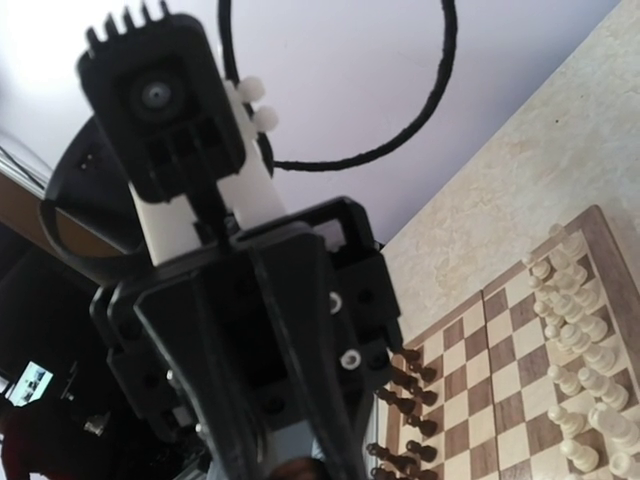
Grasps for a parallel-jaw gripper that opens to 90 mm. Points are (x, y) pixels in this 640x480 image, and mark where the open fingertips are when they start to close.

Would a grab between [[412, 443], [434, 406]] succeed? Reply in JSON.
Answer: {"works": true}

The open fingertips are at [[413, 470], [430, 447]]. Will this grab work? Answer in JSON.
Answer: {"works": false, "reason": "misses"}

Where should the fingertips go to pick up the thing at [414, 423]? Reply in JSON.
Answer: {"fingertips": [[416, 442], [433, 410]]}

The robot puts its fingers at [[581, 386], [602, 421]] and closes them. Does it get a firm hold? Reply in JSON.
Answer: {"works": false, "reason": "misses"}

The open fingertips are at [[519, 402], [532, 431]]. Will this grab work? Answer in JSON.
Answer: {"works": false, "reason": "misses"}

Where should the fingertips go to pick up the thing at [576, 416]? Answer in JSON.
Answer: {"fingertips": [[568, 402], [573, 443]]}

